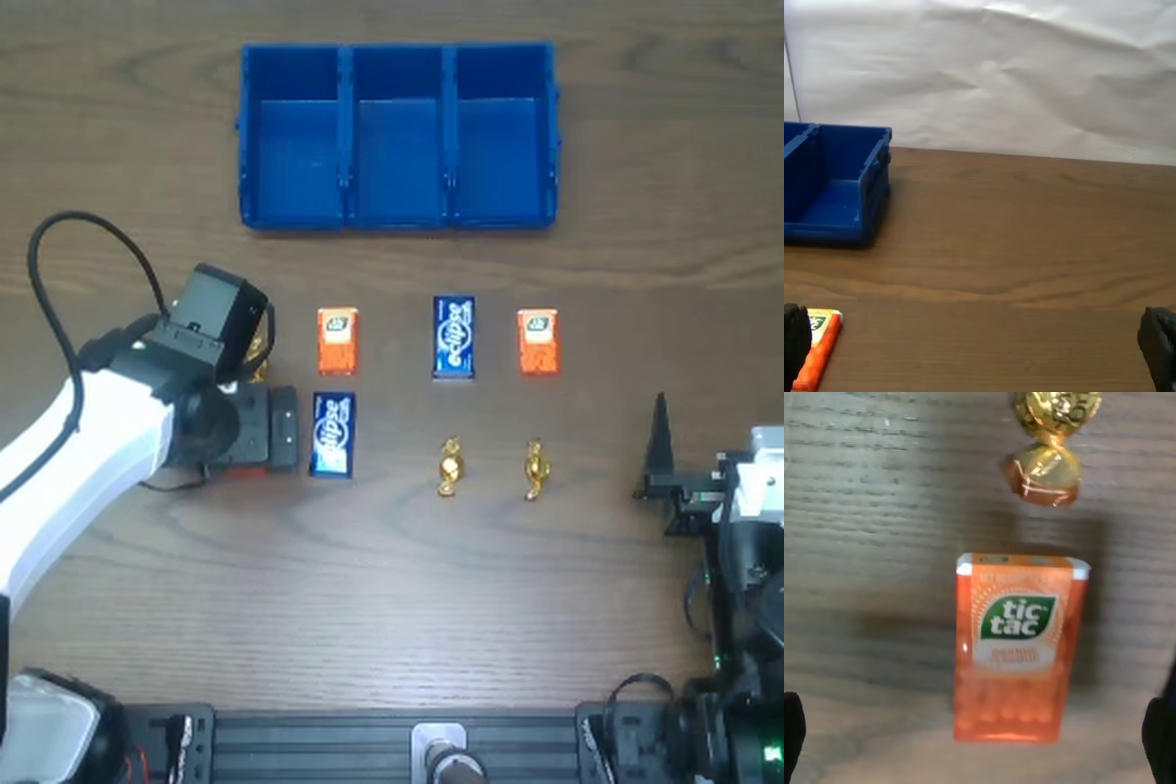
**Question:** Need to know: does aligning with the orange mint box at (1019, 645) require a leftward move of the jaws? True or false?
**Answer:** False

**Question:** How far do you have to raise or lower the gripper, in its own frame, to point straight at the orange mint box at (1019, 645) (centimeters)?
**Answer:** Up: 1.4 centimetres

